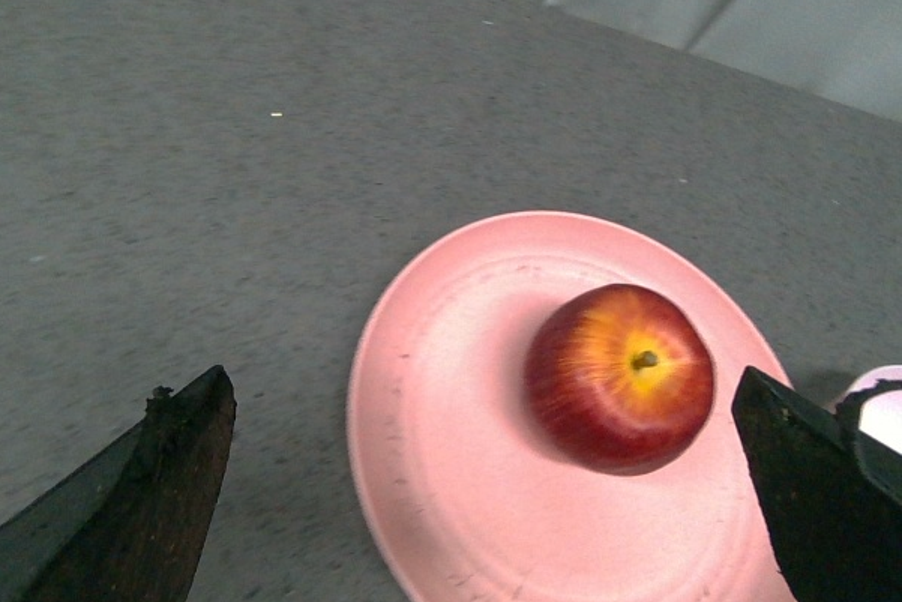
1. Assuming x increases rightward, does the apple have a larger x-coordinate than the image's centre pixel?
yes
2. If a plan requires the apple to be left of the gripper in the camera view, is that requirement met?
no
